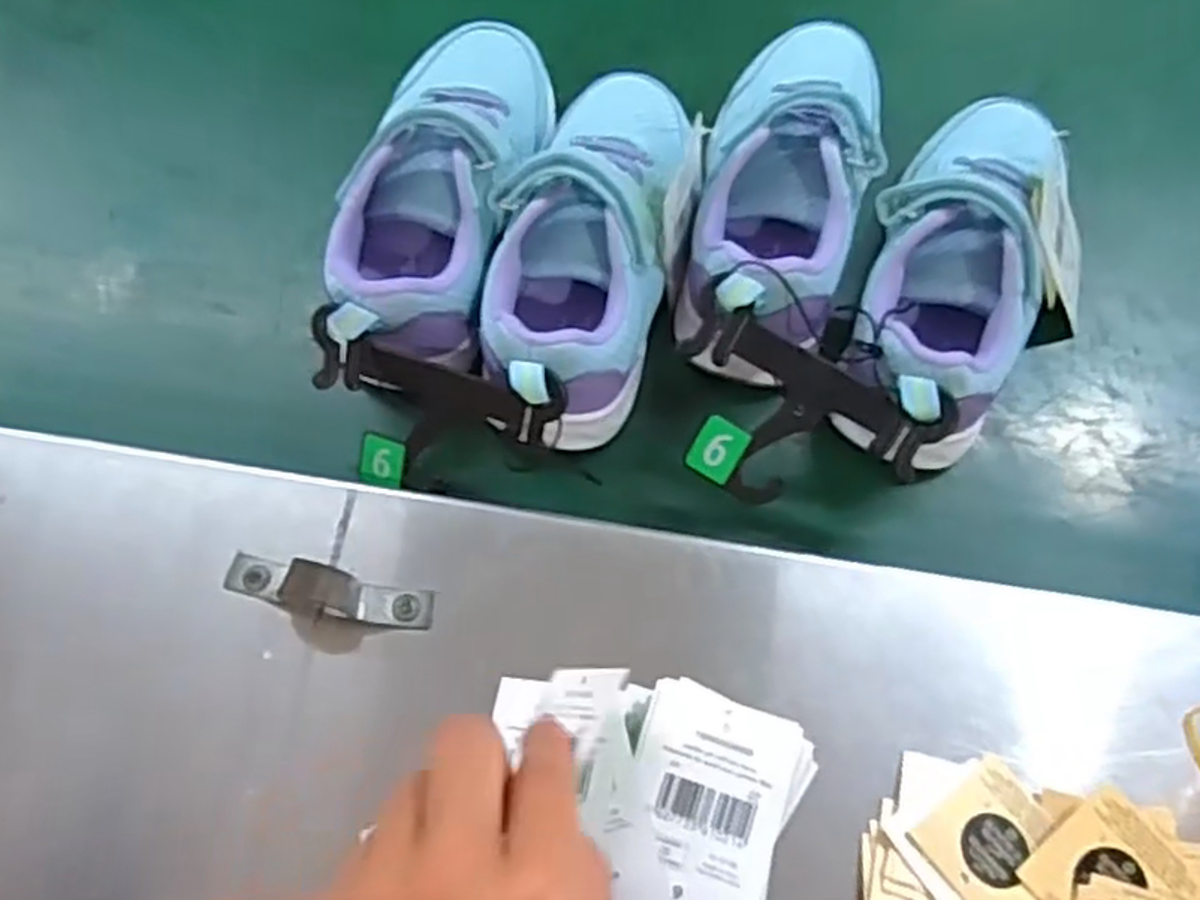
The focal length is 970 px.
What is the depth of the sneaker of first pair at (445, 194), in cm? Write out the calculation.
Endpoints: (492, 21), (382, 347)
Physical size ≈ 14.9 cm
Apparent size = √((492 - 382)² + (347 - 21)²) = 344 px
Distance from the camera = focal length · physical size / apparent size = 970 · 14.9 / 344 = 42.0 cm
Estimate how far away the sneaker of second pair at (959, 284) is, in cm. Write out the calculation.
Endpoints: (962, 109), (959, 458)
Physical size ≈ 14.7 cm
Apparent size = √((962 - 959)² + (458 - 109)²) = 349 px
Distance from the camera = focal length · physical size / apparent size = 970 · 14.7 / 349 = 40.9 cm
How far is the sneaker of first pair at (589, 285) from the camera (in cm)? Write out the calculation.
Endpoints: (646, 74), (541, 443)
Physical size ≈ 16.1 cm
Apparent size = √((646 - 541)² + (443 - 74)²) = 384 px
Distance from the camera = focal length · physical size / apparent size = 970 · 16.1 / 384 = 40.7 cm
